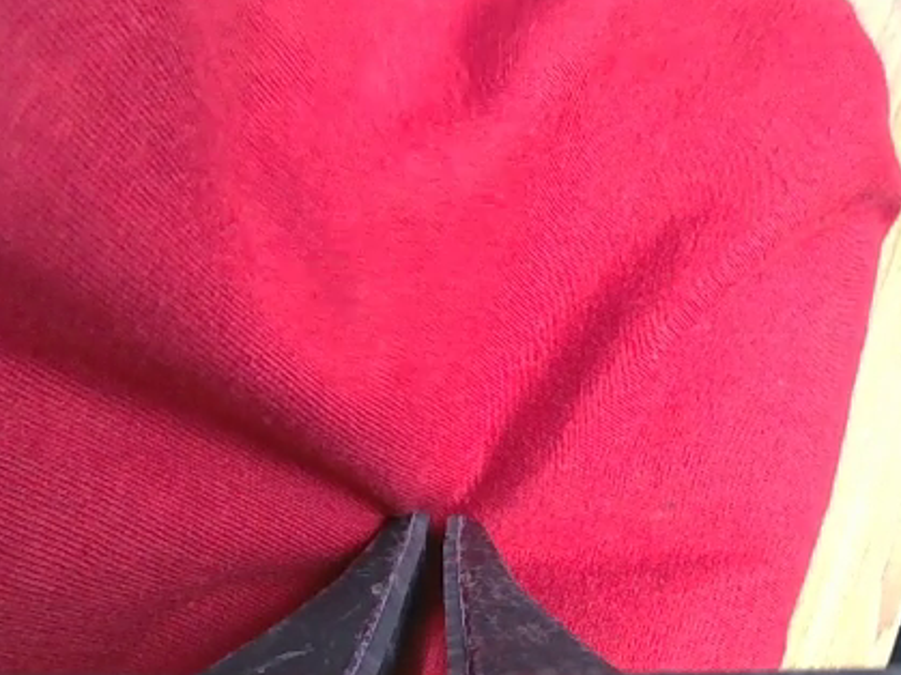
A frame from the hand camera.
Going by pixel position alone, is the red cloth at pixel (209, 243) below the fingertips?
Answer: no
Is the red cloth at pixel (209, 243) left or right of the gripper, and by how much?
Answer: left: 2.6 cm
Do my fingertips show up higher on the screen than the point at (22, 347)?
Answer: no
